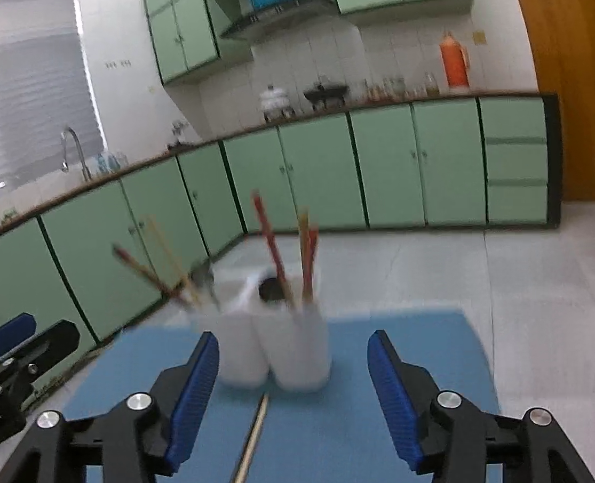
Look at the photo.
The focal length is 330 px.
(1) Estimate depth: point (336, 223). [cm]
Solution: 212.8
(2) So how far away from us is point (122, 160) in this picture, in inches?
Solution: 79.8
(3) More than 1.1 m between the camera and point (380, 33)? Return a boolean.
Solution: true
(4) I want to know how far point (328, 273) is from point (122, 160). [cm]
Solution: 161.4
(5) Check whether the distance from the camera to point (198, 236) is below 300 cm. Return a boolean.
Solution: true
